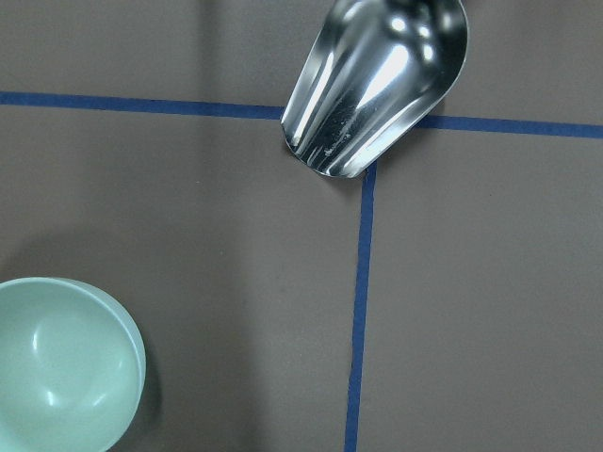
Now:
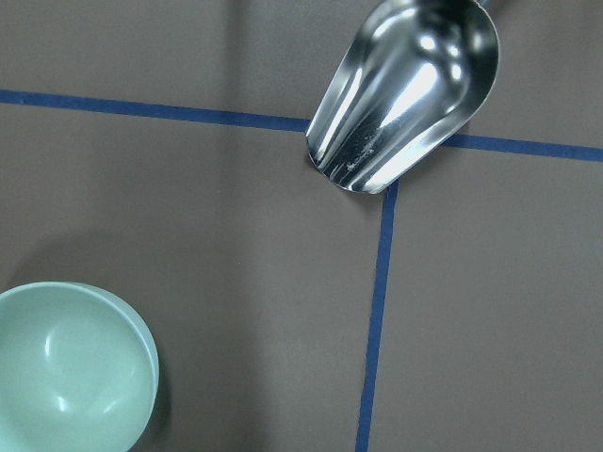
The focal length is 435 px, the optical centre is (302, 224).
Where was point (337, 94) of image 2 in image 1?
[311, 79]
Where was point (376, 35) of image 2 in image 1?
[346, 18]
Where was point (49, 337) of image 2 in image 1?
[36, 333]
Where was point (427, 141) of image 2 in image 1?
[402, 122]
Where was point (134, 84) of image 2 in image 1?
[109, 78]
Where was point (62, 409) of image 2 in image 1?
[53, 403]
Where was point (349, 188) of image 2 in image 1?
[327, 173]
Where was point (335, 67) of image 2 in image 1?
[308, 52]
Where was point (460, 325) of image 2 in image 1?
[444, 305]
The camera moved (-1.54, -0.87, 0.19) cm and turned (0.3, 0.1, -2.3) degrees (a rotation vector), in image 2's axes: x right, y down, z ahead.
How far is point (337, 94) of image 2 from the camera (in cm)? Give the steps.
In image 1: (311, 79)
Lens distortion: small
Corrected for the turn = (311, 79) rotated by (-0.3, -0.1, 2.3) degrees = (316, 82)
Shift in x = 316 - 337 = -21 px
Pixels from centre = 316 - 302 = 14 px
Depth = (focal length × move right - pixels from centre × move ahead) / shift = (435 × (-1.54) - 14 × 0.19) / (-21) = (-669.9 - 2.66) / (-21) = -672.56 / (-21) = 32.0 cm
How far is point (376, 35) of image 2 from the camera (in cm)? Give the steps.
In image 1: (346, 18)
Lens distortion: small
Corrected for the turn = (346, 18) rotated by (-0.3, -0.1, 2.3) degrees = (353, 23)
Shift in x = 353 - 376 = -23 px
Pixels from centre = 353 - 302 = 51 px
Depth = (focal length × move right - pixels from centre × move ahead) / shift = (435 × (-1.54) - 51 × 0.19) / (-23) = (-669.9 - 9.69) / (-23) = -679.59 / (-23) = 29.5 cm
